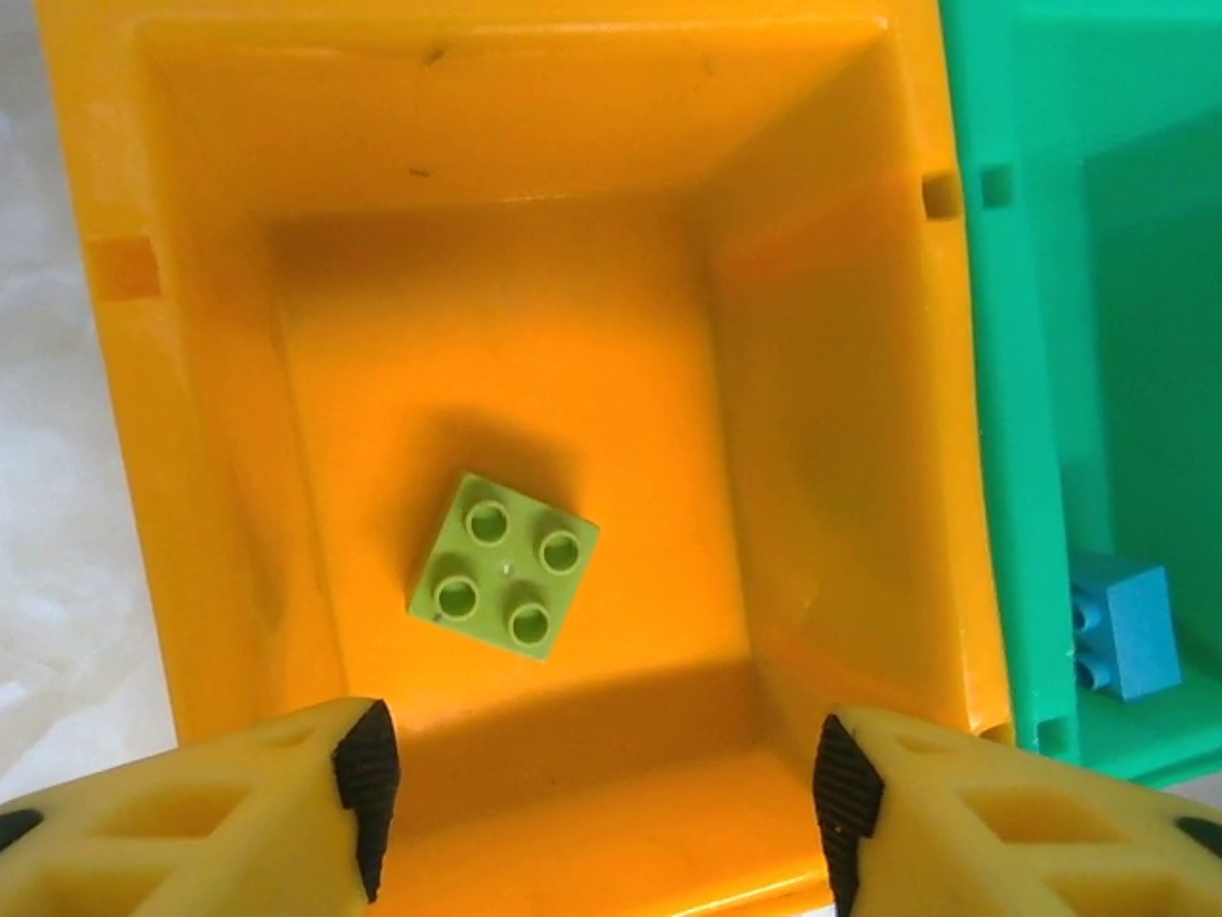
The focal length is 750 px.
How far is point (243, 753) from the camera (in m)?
0.074
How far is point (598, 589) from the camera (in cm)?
18.2
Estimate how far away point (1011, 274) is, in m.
0.115
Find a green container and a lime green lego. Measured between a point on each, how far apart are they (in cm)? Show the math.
Green container: at (1089, 104), depth ≈ 15.7 cm
Lime green lego: at (510, 554), depth ≈ 15.6 cm
Difference in the image plane ≈ 15.4 cm
Depth difference = 15.7 - 15.6 = 0.1 cm
Straight-line distance = √(difference in the image plane² + depth difference²) = √(15.4² + 0.1²) = 15.4 cm
